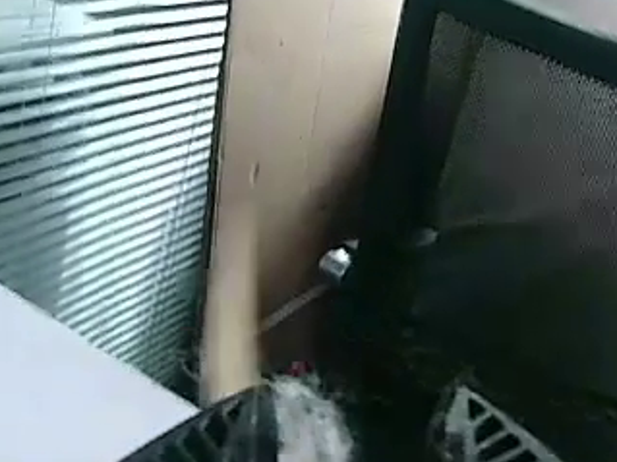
In this photo, of the spot at pixel <579, 33> and the spot at pixel <188, 304>, the one closer to the camera is the spot at pixel <579, 33>.
The difference in camera distance, the spot at pixel <68, 198> minus the spot at pixel <558, 435>, is 319 millimetres.
The distance of the spot at pixel <68, 198> from the spot at pixel <558, 435> is about 648 millimetres.
The spot at pixel <463, 345> appears at a camera distance of 821 millimetres.
The Euclidean distance from the spot at pixel <463, 345> to the spot at pixel <188, 304> measures 625 millimetres.
For the spot at pixel <128, 391> versus the spot at pixel <101, 87>, closer to the camera is the spot at pixel <128, 391>.
The direct distance between the spot at pixel <101, 87> and the spot at pixel <128, 391> works out to 604 millimetres.
